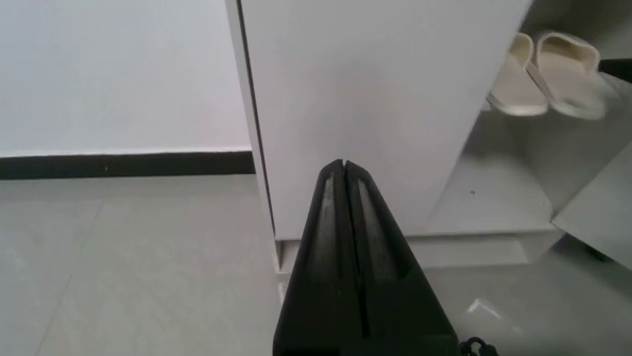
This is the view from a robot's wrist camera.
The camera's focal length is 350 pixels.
Point (185,274) lies at roughly 53 centimeters from the camera.
From where the picture was taken, point (436,210) is about 47 centimeters away.
The depth of point (493,300) is 52 centimeters.
In this image, the depth of point (198,114) is roughly 56 centimeters.
A straight line from point (291,72) to point (40,295) would be 53 centimeters long.
The additional distance from the camera to point (40,295), beyond point (291,72), is 25 centimeters.
The camera sees point (152,210) at a depth of 60 centimeters.
